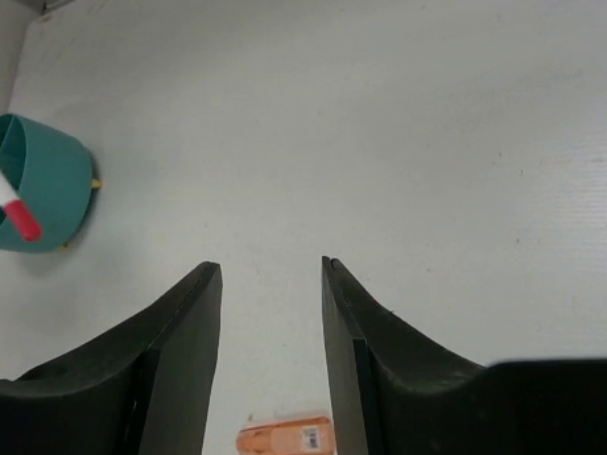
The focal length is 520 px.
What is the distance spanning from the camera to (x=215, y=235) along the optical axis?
1.553ft

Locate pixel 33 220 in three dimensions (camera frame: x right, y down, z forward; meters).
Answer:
(-0.189, -0.005, 0.358)

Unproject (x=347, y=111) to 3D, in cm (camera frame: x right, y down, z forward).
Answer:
(3.5, -9.4, 41.9)

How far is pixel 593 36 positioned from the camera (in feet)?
1.07

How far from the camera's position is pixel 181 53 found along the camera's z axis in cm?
55.5

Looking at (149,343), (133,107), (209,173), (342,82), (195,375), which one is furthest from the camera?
(133,107)

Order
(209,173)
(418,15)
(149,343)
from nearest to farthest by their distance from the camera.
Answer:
(149,343)
(418,15)
(209,173)

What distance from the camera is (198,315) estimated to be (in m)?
0.11

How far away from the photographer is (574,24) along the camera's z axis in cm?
33.3

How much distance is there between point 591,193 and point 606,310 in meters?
0.07

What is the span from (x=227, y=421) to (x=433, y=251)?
21.7cm

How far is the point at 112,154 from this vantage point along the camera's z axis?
1.935ft

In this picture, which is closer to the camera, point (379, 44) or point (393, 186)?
point (393, 186)

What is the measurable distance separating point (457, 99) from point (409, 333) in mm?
311

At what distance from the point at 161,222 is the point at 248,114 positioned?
14.0 cm

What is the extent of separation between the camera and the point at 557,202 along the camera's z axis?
32.0cm

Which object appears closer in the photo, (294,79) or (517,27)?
(517,27)

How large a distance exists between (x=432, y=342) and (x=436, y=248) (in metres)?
0.28

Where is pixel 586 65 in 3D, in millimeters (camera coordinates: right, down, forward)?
(177, -102, 325)

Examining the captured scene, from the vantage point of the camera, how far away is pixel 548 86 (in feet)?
1.10

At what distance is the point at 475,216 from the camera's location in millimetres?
346

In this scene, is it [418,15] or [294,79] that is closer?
[418,15]

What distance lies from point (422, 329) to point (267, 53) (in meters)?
0.29
